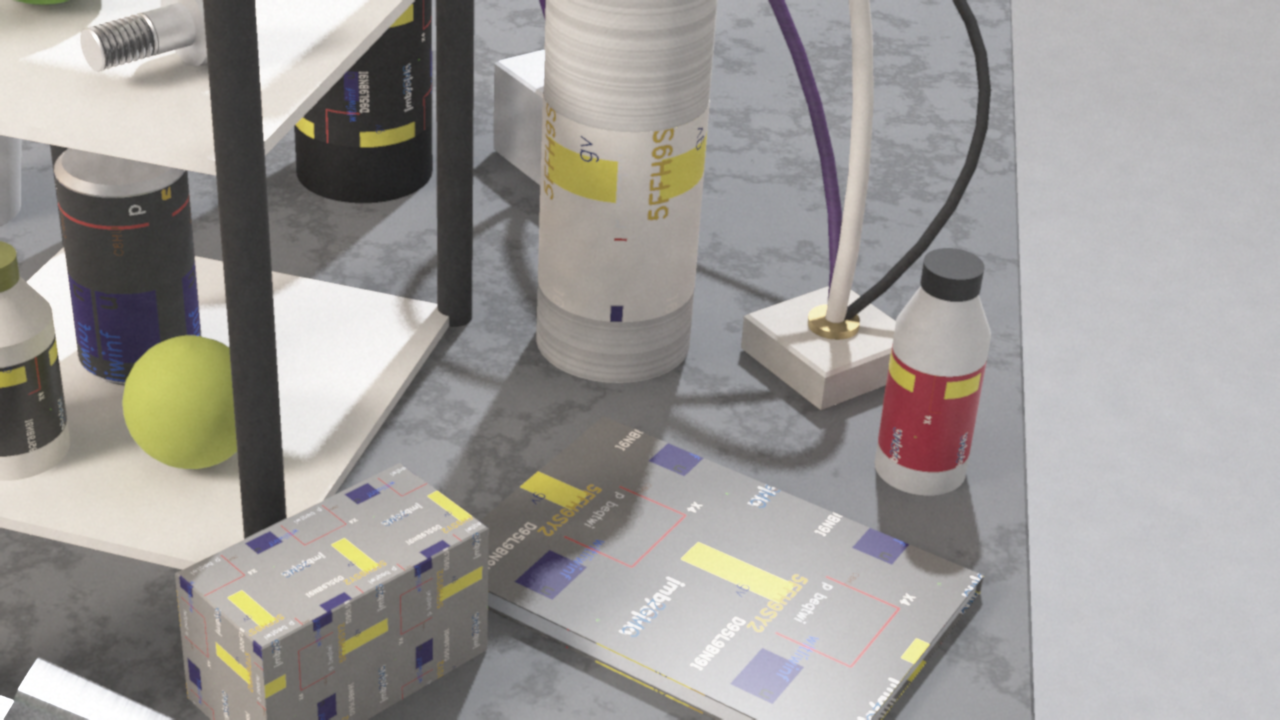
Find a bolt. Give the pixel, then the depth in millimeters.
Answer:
(148,36), 841 millimeters

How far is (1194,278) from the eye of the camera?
300.9 centimetres

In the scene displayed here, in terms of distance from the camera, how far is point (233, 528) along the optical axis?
0.946 metres

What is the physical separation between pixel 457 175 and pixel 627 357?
5.35 inches

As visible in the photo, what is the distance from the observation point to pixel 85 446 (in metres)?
0.994

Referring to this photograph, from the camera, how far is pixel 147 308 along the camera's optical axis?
101.2 cm

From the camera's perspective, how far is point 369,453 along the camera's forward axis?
1013mm

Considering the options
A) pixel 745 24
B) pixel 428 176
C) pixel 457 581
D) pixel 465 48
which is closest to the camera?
pixel 457 581

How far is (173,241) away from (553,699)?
0.322m

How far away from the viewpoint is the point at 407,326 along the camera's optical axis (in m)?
1.103

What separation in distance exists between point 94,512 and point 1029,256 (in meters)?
2.275

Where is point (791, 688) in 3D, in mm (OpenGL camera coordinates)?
(67, -146, -866)

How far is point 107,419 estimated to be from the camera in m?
1.014

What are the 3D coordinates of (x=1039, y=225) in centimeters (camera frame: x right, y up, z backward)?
(64.0, 21.5, -312.2)

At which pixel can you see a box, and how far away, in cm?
[337,606], 80.5 cm

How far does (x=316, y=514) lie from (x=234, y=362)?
0.076 m

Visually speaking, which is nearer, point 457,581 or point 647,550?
point 457,581

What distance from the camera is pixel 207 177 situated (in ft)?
4.091

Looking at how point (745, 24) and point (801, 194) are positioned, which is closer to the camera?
point (801, 194)
